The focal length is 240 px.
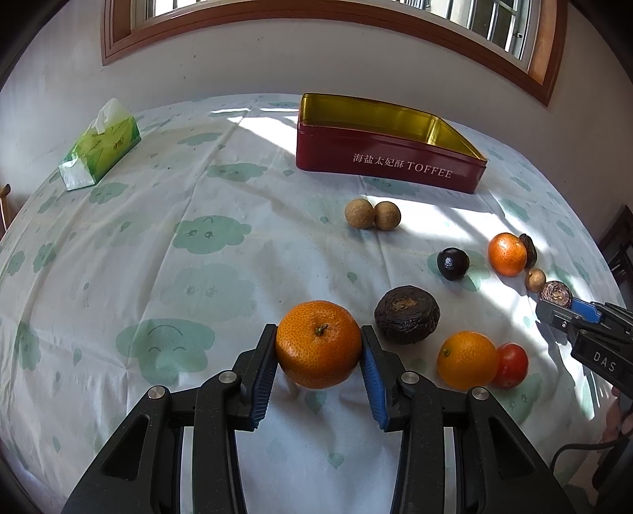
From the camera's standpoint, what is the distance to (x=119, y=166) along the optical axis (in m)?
0.247

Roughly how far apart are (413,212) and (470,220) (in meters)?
0.074

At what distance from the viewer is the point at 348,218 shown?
18.6cm

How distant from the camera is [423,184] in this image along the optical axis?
255 mm

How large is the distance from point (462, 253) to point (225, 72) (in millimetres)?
725

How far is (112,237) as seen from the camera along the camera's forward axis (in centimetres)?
16.8

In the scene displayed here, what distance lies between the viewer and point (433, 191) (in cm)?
24.8

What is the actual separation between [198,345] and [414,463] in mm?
126

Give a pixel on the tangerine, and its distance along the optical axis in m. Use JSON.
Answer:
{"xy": [319, 343], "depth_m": 0.095}

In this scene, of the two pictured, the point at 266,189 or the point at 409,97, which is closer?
the point at 266,189

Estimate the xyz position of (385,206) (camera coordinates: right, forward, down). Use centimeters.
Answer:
(5.4, 18.6, -4.9)

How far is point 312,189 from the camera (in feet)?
0.736

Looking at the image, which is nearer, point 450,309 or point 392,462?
point 392,462

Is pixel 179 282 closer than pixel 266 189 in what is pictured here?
Yes

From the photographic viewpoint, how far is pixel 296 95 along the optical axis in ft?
1.461

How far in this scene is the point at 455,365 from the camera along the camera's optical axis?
0.107m

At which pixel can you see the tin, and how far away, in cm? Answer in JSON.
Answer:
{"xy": [390, 158], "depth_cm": 23.2}

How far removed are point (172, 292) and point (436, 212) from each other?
0.245 metres

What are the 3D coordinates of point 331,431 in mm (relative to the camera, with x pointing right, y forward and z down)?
(7, 103, 83)
